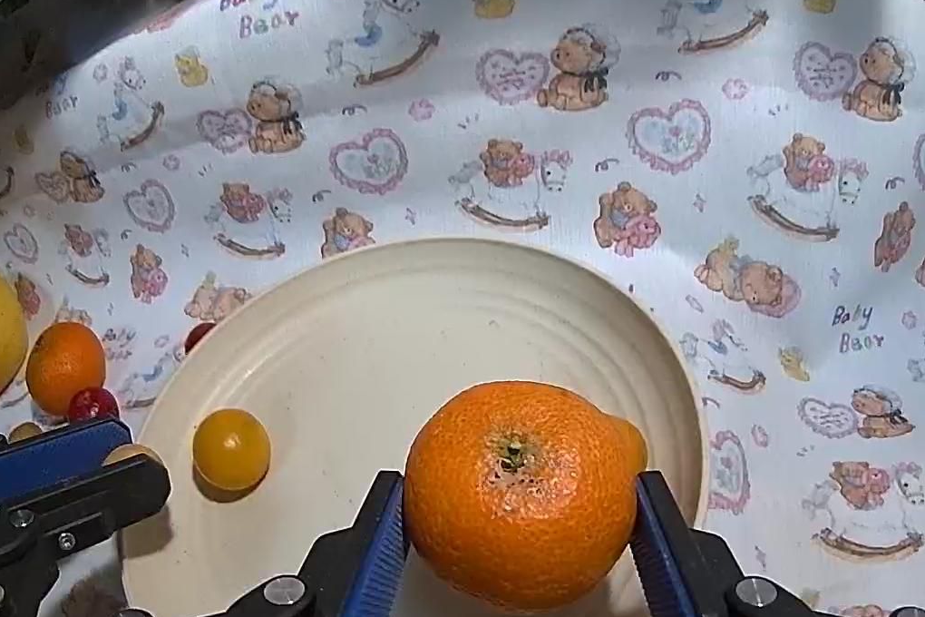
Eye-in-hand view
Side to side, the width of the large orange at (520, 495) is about 5 cm.
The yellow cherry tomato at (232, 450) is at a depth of 17 cm.
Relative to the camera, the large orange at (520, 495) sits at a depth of 10 cm.
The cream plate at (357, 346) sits 22 cm from the camera.
